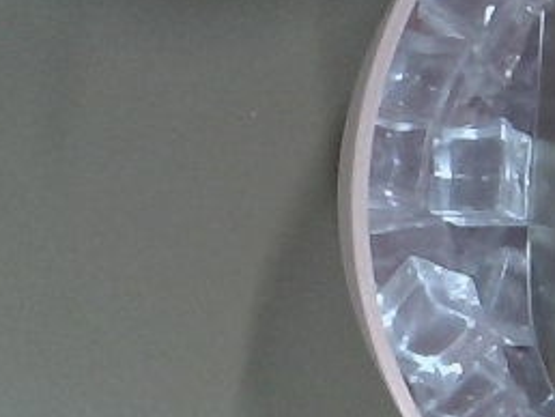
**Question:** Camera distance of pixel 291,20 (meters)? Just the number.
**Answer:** 0.320

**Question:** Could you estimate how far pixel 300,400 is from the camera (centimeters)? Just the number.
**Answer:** 32.3

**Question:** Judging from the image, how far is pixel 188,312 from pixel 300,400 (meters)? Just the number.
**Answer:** 0.046

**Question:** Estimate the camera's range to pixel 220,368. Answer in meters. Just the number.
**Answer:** 0.317

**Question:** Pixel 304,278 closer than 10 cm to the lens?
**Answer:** No

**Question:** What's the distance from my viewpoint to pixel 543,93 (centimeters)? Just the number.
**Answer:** 27.3

